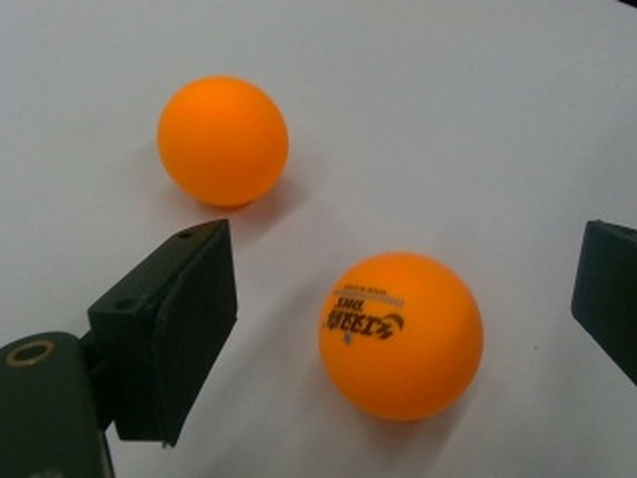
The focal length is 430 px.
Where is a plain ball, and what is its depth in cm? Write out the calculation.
Location: (221, 140)
Edge pixels: (175, 93), (269, 187)
Size in pixels = √((269 − 175)² + (187 − 93)²) = 133 px
Physical size ≈ 3.9 cm
Distance = focal length × physical size ÷ size in pixels = 430 × 3.9 ÷ 133 = 12.6 cm
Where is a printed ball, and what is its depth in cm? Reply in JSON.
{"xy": [401, 333], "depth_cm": 8.9}
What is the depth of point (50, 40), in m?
0.191
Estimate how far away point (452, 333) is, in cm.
9.3
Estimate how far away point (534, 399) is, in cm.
12.3
